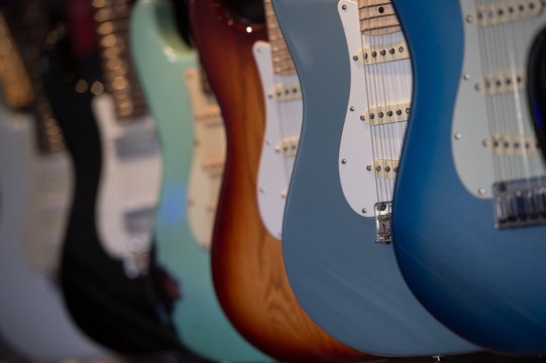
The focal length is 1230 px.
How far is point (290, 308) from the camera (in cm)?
127.4
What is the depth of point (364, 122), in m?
1.169
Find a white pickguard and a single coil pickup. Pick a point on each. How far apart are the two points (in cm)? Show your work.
White pickguard: pixel (273, 140), depth ≈ 129.2 cm
Single coil pickup: pixel (513, 144), depth ≈ 106.0 cm
Gap in the image plane ≈ 20.7 cm
Depth gap = 129.2 - 106.0 = 23.2 cm
Distance = √(gap in the image plane² + depth gap²) = √(20.7² + 23.2²) = 31.1 cm
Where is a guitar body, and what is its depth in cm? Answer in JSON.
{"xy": [84, 247], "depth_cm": 167.3}
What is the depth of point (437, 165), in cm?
108.2
